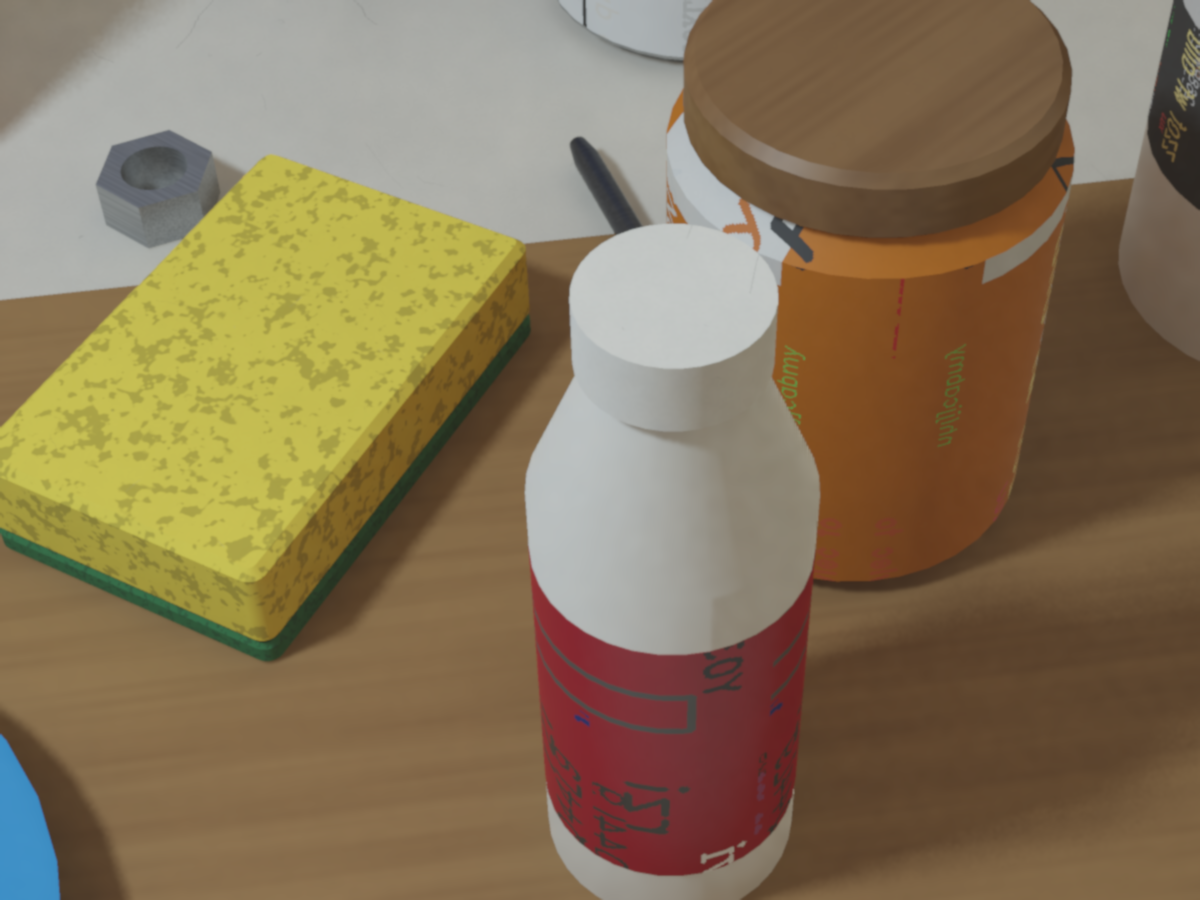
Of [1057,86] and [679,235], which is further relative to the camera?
[1057,86]

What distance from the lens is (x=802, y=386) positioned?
0.393m

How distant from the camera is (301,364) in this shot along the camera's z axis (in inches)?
17.53

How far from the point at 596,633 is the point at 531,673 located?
9.9cm

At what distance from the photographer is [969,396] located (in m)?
0.399

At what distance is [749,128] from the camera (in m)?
0.366

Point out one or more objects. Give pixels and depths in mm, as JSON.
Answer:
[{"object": "bottle", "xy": [671, 573], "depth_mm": 315}, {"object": "jar", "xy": [888, 242], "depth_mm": 368}]

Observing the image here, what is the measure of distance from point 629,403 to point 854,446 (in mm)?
112

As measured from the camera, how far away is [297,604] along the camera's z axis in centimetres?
42.7

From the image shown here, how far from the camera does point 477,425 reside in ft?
1.549

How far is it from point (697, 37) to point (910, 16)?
40mm

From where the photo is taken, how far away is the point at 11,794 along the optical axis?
1.268ft

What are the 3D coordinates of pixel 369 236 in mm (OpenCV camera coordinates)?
(-52, -48, 472)

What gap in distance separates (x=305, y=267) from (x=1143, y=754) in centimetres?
20.6

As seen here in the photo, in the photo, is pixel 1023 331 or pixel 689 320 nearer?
pixel 689 320

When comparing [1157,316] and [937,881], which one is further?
[1157,316]

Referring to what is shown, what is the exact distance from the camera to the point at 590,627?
12.95 inches

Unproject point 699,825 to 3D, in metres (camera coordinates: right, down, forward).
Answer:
(0.017, 0.065, 0.365)
